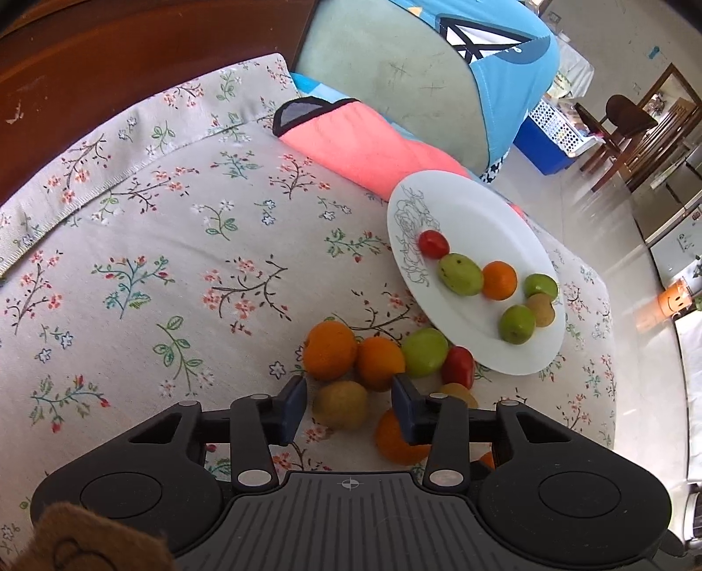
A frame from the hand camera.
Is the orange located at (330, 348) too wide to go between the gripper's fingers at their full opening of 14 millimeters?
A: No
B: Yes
B: Yes
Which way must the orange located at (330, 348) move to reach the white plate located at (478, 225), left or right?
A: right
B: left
A: right
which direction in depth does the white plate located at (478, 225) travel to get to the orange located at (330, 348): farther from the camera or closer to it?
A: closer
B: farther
A: closer
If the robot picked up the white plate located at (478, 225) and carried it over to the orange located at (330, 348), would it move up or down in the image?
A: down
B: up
A: down
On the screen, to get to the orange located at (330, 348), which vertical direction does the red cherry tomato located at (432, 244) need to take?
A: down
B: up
A: down
